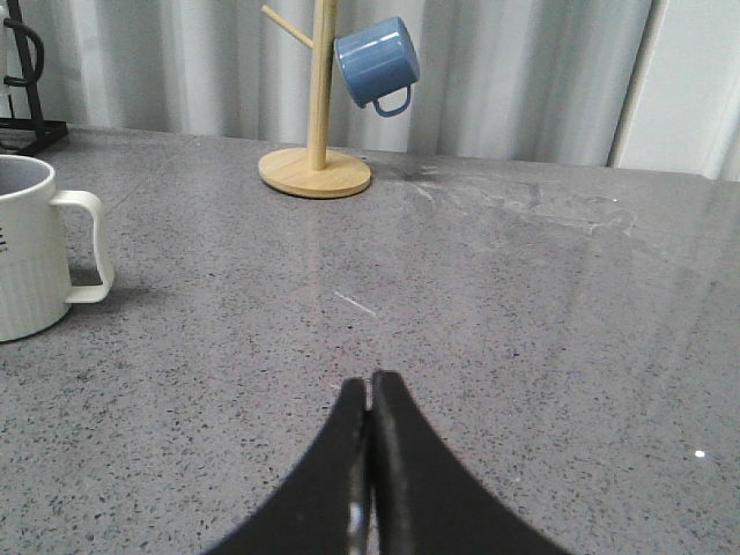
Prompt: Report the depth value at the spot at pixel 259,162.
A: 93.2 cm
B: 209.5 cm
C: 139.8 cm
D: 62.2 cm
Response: D

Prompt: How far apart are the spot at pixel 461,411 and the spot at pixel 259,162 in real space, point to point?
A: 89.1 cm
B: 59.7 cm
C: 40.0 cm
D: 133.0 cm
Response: C

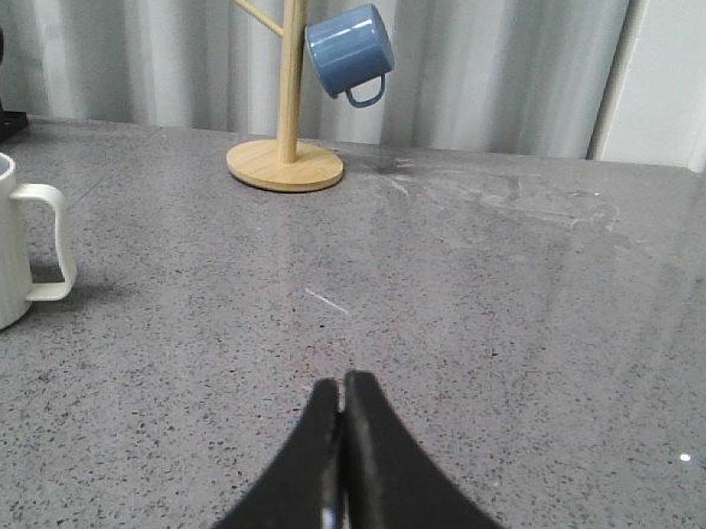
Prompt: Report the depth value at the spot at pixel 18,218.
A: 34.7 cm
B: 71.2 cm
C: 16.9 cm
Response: A

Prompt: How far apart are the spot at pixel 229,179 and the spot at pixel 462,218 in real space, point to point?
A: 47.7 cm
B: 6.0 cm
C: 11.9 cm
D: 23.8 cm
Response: D

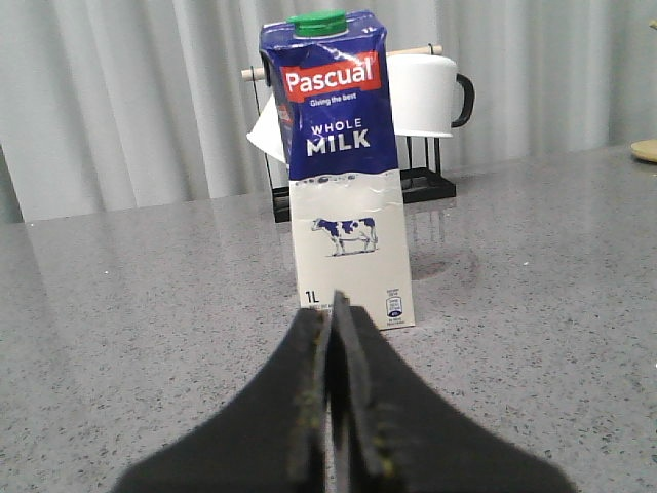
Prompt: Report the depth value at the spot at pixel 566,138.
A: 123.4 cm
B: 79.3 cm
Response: B

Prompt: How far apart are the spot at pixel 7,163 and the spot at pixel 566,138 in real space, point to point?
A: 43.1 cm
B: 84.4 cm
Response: B

